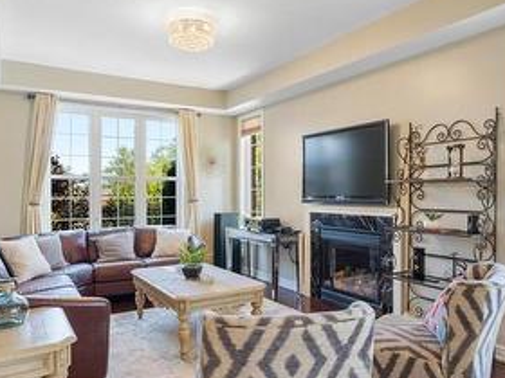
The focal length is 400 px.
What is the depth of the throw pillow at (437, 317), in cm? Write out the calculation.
Opposite edges: (445, 287), (442, 341)
Real size ≈ 30.2 cm
Size in the image = √((445 − 442)² + (341 − 287)²) = 54 px
Depth = focal length × real size ÷ size in the image = 400 × 30.2 ÷ 54 = 223.7 cm
